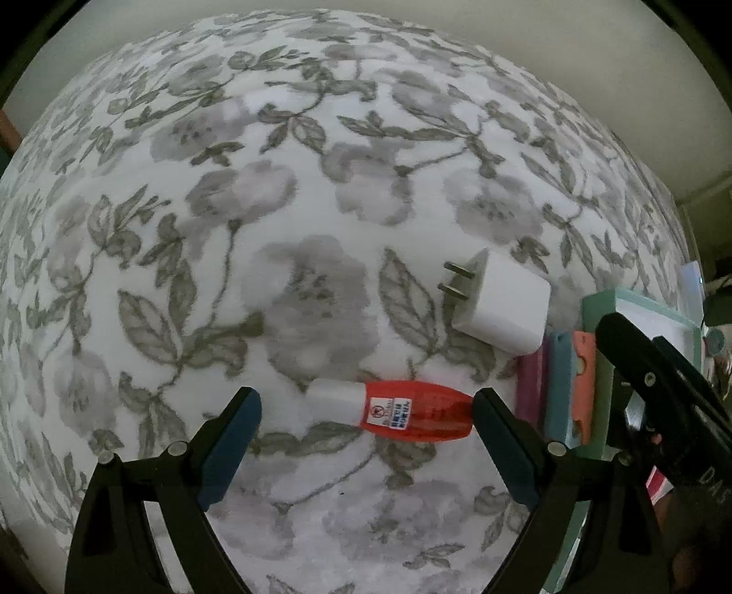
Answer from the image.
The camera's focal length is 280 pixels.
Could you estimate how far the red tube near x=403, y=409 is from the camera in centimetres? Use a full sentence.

The camera depth at the red tube near x=403, y=409 is 10.9 cm.

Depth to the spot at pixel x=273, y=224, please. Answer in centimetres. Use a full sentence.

The estimated depth of the spot at pixel x=273, y=224 from the camera is 13.4 cm.

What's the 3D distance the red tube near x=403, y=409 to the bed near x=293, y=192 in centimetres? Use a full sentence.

The segment joining the red tube near x=403, y=409 and the bed near x=293, y=192 has a length of 12.1 cm.

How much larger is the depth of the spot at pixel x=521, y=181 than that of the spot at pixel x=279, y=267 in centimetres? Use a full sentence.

Measured from the camera, the spot at pixel x=521, y=181 sits behind the spot at pixel x=279, y=267 by 3.1 cm.

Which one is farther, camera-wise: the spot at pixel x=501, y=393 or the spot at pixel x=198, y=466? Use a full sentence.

Between the spot at pixel x=198, y=466 and the spot at pixel x=501, y=393, the one that lies farther from the camera is the spot at pixel x=501, y=393.

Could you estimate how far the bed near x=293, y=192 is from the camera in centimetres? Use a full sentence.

In this image, the depth of the bed near x=293, y=192 is roughly 13.9 cm.

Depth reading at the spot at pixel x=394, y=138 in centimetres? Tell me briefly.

The depth of the spot at pixel x=394, y=138 is 15.3 cm.

